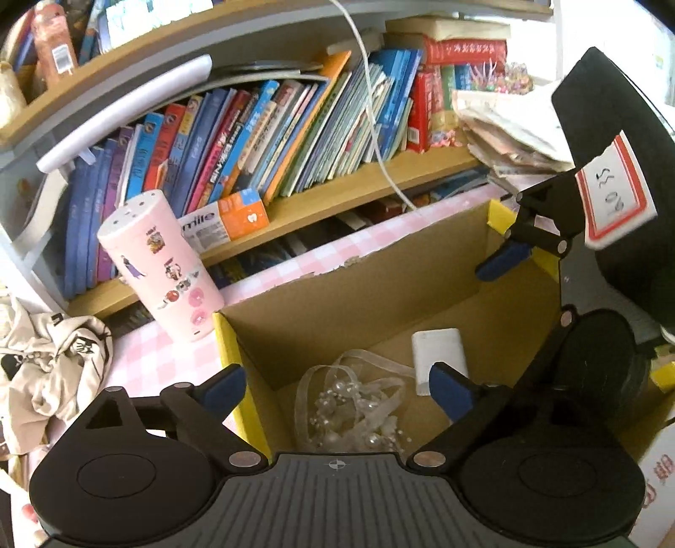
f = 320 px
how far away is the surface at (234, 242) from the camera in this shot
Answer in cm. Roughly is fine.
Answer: 39
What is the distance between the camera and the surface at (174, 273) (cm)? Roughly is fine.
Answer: 28
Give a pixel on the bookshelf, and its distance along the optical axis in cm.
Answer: (338, 190), 44 centimeters
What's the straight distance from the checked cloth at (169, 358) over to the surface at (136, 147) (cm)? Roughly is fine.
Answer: 27
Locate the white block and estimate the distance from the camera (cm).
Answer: (439, 352), 25 centimeters
